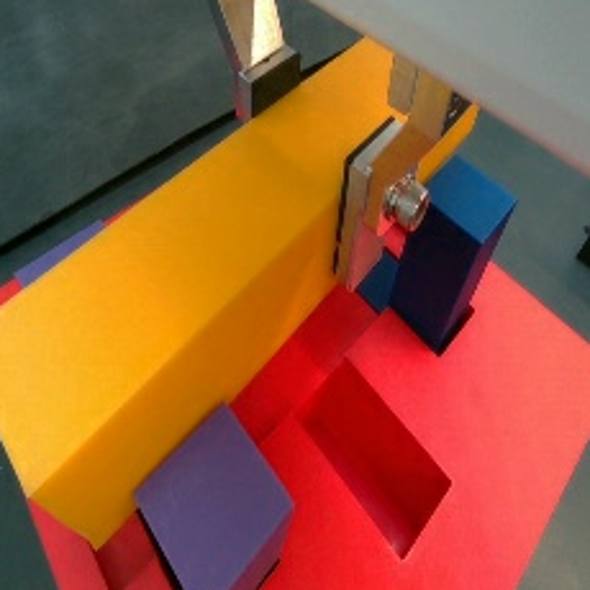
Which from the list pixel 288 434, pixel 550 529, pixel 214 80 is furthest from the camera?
pixel 214 80

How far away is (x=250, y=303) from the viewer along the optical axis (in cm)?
10.3

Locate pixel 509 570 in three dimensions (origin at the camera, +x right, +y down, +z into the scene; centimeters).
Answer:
(8.0, 7.7, 15.0)

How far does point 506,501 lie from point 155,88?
0.322 metres

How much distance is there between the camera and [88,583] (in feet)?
0.454

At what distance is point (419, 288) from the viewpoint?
0.186 m

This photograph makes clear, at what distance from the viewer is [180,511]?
0.100m

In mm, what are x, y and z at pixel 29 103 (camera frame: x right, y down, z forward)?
(-190, -103, 281)

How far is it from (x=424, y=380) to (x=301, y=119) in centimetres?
10.9

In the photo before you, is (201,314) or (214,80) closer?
(201,314)

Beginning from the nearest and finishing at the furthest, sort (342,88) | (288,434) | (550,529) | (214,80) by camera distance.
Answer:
(342,88) < (288,434) < (550,529) < (214,80)

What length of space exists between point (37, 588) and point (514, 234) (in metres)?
0.353

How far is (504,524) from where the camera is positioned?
158mm

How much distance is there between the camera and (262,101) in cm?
13.0

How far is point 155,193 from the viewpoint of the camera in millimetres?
111

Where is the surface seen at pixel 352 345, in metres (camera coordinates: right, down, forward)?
(0.030, 0.019, 0.207)

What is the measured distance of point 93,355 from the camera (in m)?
0.086

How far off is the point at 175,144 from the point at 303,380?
0.752 ft

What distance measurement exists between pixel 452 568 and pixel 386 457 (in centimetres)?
5.3

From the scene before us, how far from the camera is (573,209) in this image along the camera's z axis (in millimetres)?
339

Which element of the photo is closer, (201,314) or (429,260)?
(201,314)

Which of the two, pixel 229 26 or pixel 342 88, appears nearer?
pixel 229 26

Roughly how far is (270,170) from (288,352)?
9.8 cm
